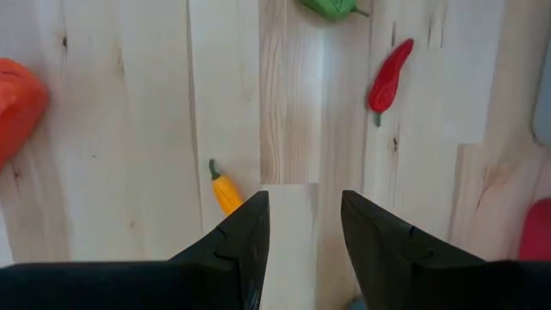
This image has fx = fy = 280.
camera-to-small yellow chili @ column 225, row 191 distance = 7.7 inches
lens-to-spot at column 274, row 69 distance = 7.5 inches
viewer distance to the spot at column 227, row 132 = 7.7 inches
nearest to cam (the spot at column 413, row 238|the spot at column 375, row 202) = the spot at column 413, row 238
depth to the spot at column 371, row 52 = 7.6 inches
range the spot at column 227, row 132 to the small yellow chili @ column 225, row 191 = 1.6 inches
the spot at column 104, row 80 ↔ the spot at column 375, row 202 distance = 8.3 inches
